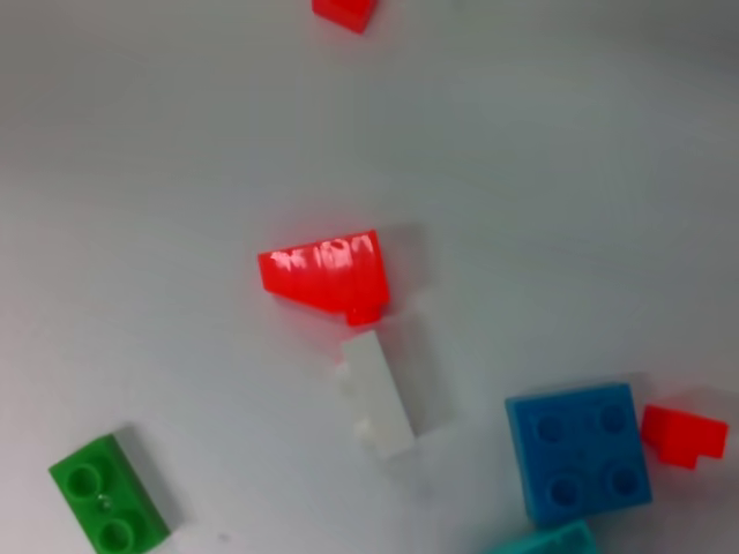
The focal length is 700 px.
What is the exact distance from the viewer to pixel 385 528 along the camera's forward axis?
0.189m

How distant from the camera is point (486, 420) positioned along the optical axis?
192 millimetres

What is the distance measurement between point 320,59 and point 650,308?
0.384ft

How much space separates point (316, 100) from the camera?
201mm

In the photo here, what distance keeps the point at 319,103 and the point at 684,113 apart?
0.342 feet

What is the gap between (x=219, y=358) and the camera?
193 mm

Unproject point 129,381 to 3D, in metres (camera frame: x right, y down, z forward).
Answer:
(-0.067, 0.028, 0.192)

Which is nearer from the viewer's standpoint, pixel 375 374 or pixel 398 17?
pixel 375 374

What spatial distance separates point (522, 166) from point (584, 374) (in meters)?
0.061

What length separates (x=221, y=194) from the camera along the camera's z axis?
0.198 m

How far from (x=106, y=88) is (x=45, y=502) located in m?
0.115

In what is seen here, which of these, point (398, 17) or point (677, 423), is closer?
point (677, 423)

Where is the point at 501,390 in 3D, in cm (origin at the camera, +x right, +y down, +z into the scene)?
(3.4, 3.0, 19.3)

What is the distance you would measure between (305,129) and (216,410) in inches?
3.24

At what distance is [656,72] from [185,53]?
13.5cm

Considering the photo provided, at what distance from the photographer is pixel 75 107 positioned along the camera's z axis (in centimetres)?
20.0

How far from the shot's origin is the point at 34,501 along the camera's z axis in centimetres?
18.8

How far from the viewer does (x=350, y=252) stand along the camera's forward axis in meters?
0.181

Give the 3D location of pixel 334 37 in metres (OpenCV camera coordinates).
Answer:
(-0.012, -0.070, 0.203)

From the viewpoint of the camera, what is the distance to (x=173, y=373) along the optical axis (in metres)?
0.192
